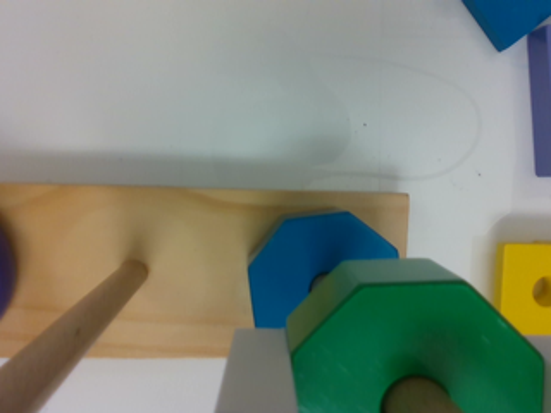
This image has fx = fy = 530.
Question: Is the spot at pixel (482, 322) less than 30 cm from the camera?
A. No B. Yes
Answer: B.

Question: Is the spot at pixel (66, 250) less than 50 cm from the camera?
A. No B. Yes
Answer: B.

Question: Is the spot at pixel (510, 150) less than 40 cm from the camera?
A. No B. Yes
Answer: B.

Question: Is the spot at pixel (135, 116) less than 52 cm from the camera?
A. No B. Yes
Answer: B.

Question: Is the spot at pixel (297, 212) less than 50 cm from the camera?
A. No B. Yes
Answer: B.

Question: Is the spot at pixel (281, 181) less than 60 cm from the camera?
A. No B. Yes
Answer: B.

